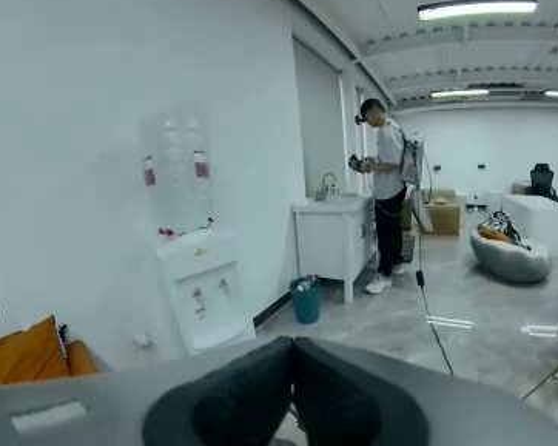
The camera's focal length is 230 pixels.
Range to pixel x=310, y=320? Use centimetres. about 156cm
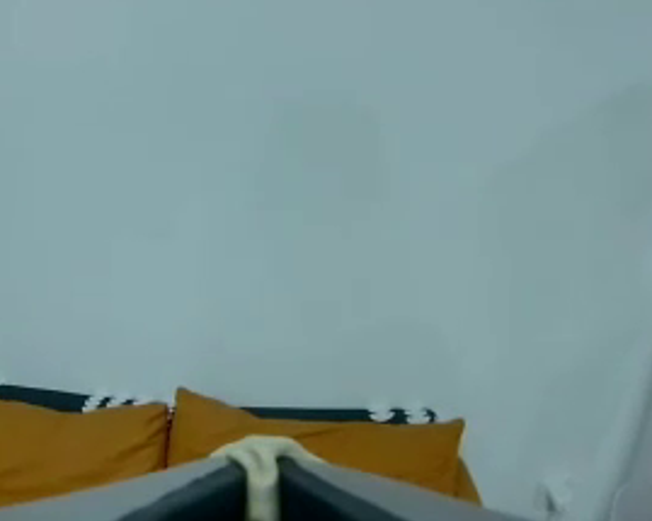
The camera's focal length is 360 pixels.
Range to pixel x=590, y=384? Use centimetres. about 67cm
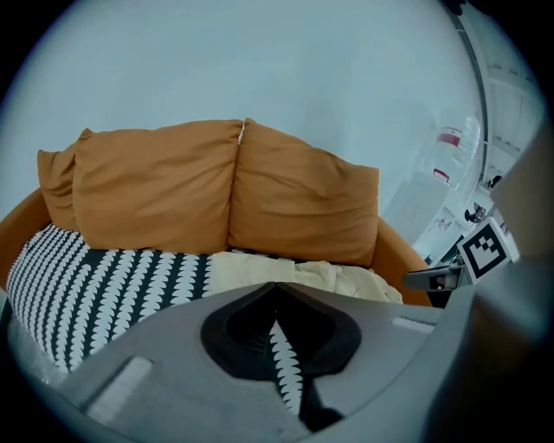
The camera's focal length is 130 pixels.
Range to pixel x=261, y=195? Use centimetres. about 31cm
